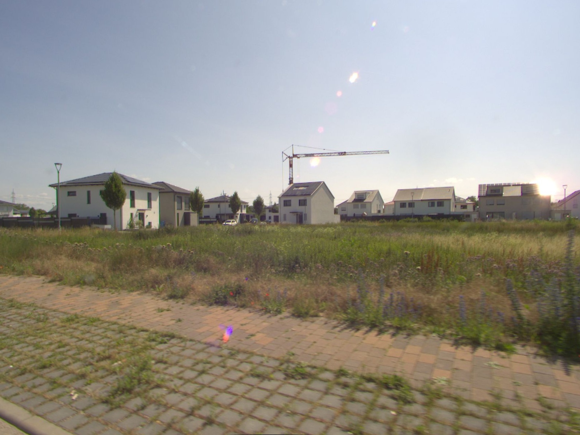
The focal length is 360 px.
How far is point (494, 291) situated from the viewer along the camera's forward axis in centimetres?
591

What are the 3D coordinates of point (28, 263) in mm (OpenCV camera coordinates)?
(-7607, 1276, 9895)

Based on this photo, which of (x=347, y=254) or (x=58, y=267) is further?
(x=347, y=254)

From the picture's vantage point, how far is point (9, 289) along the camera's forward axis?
7.32 meters

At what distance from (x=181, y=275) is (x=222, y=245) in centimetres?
706

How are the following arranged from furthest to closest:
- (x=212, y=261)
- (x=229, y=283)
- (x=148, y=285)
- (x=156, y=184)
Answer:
(x=156, y=184) → (x=212, y=261) → (x=148, y=285) → (x=229, y=283)

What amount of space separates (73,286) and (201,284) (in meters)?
3.01

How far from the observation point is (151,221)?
52.5 m

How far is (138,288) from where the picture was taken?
7.08 meters

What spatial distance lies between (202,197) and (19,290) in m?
43.5

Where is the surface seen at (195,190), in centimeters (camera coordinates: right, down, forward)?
(-1320, -369, 4918)

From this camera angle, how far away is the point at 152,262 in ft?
29.1

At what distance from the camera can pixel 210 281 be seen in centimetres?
728

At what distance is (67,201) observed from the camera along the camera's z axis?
47.9 m

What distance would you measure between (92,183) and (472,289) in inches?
1991

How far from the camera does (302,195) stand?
74034mm

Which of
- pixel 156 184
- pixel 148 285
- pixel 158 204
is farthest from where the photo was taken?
pixel 156 184

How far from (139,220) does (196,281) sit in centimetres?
4715

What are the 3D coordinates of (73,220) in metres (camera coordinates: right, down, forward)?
(-27.48, 0.40, 43.53)

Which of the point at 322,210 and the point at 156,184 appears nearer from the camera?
the point at 156,184

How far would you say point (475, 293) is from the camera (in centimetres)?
573

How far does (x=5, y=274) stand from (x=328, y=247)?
11463mm
